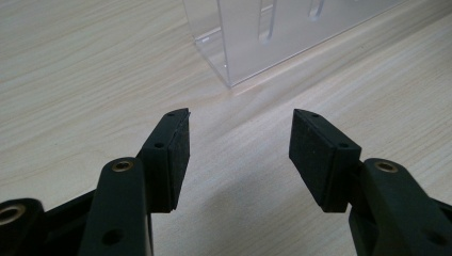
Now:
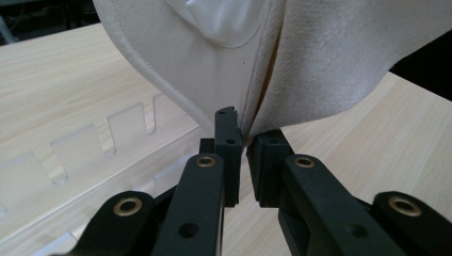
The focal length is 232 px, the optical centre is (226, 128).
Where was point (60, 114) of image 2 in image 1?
out of view
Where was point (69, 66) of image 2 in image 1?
out of view
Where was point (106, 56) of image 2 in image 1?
out of view
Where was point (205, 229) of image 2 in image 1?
on the gripper
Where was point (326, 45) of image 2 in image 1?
out of view
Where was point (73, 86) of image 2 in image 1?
out of view
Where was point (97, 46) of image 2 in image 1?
out of view
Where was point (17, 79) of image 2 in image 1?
out of view
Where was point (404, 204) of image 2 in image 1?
on the gripper
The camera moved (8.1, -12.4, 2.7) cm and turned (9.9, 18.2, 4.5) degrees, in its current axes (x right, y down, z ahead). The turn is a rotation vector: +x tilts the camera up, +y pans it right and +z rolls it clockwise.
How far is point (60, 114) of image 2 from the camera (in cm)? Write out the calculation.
Same point in image 1: out of view, so can't triangulate
Estimated depth ≈ 25.2 cm
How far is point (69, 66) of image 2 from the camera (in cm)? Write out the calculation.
Same point in image 1: out of view, so can't triangulate
Estimated depth ≈ 30.7 cm
